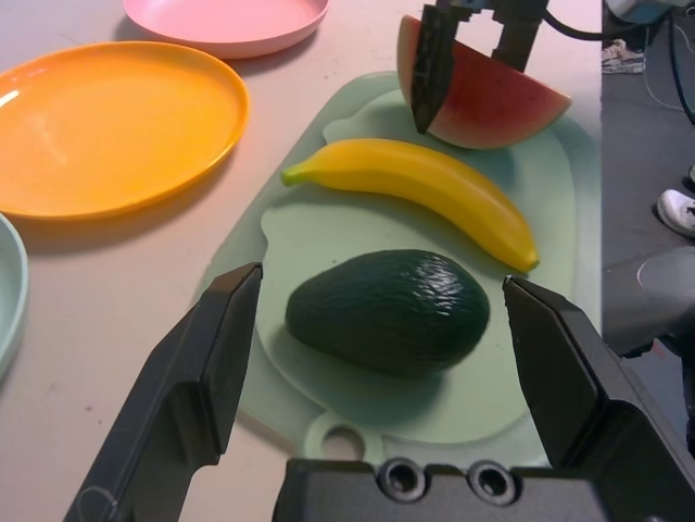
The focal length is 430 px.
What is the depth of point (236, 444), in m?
0.193
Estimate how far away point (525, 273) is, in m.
0.249
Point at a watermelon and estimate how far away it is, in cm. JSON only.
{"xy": [495, 108], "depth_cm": 27.3}
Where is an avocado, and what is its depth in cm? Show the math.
Location: (396, 312)
Edge pixels: (305, 282), (481, 334)
Size in the image = sqrt((481 - 305)^2 + (334 - 282)^2) = 184 px
True size ≈ 7.8 cm
Depth = focal length * true size / size in the image = 430 * 7.8 / 184 = 18.2 cm
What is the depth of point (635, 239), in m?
1.220
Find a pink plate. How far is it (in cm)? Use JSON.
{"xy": [223, 27], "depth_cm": 41.1}
